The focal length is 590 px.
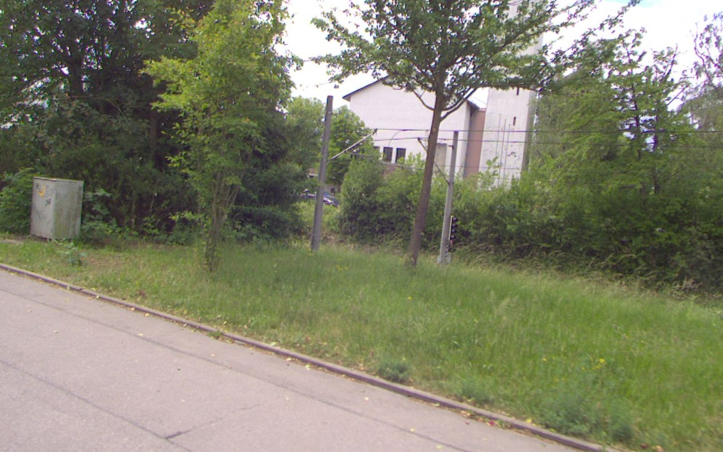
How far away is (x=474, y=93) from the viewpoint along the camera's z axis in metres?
9.34

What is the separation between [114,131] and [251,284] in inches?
292

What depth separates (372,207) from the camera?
121 feet

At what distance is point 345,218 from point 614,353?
109ft

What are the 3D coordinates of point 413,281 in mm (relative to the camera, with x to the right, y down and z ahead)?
(790, 797, 8945)

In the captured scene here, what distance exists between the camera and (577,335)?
21.3 ft

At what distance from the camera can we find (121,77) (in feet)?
54.6

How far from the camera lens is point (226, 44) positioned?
23.2 feet

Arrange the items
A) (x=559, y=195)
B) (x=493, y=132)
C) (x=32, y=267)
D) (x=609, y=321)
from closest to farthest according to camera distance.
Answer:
(x=609, y=321) → (x=32, y=267) → (x=559, y=195) → (x=493, y=132)

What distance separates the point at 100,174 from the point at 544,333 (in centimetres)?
978

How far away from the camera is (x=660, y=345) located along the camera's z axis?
5973 millimetres

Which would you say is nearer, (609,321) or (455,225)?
(609,321)

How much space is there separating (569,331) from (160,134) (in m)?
12.0

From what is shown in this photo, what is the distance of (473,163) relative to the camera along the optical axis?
67.0 metres

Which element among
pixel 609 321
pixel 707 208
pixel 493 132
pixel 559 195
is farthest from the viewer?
pixel 493 132

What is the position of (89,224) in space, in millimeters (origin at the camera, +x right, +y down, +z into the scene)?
(-4896, -34, 10602)

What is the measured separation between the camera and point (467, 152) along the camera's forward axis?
67137 millimetres

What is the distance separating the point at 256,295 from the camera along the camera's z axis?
7169mm

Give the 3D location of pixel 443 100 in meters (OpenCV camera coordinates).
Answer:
(1.32, -1.95, 9.48)

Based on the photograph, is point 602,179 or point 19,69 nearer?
point 19,69

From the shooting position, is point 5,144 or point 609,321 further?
point 5,144

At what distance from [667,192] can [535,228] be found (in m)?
6.34

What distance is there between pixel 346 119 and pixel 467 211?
1104 inches
